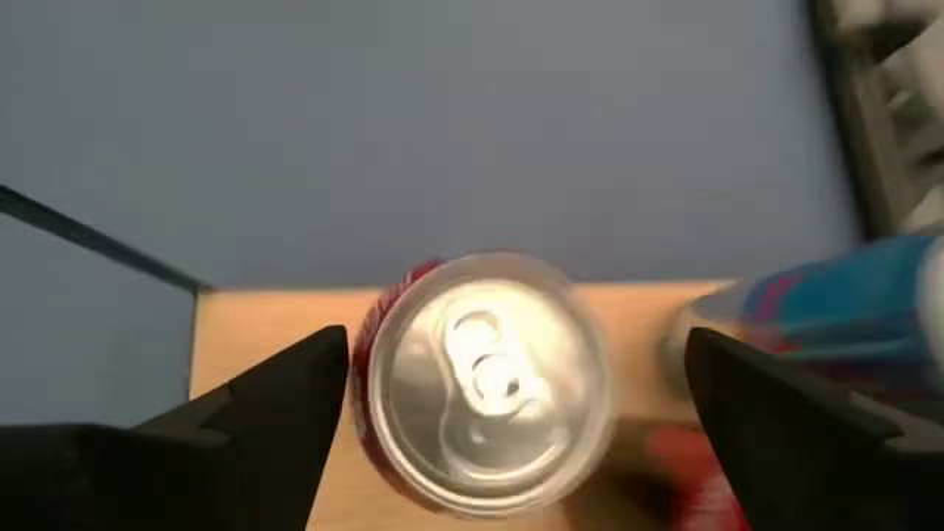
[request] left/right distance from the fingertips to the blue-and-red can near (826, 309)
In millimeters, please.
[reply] 93 millimeters right
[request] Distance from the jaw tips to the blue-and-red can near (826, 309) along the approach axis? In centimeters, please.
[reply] 3.2 centimeters
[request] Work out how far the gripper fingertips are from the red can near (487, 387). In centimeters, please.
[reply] 1.4 centimeters
